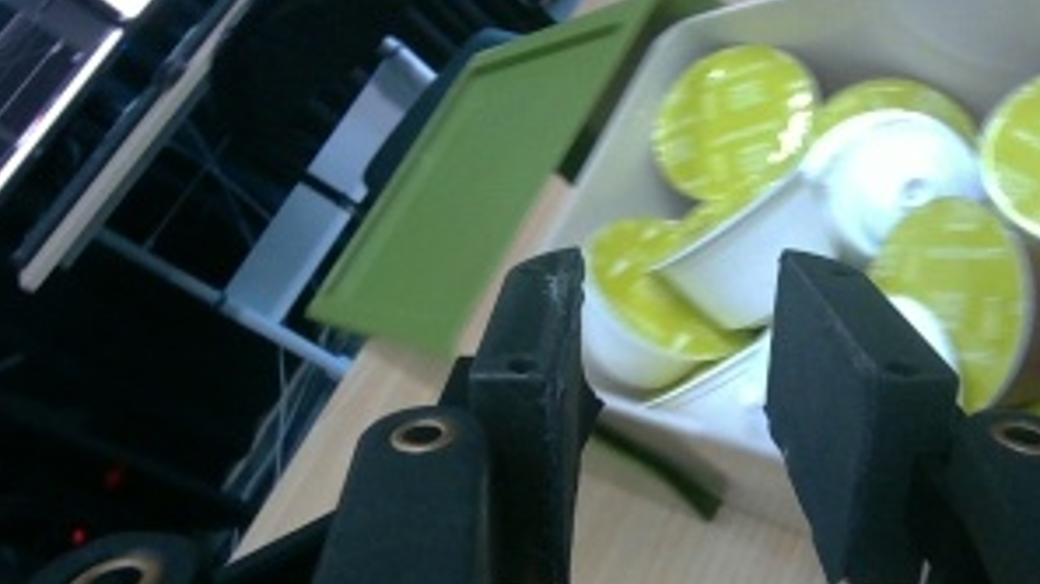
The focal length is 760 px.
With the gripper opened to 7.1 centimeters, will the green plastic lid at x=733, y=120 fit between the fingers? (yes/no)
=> Yes
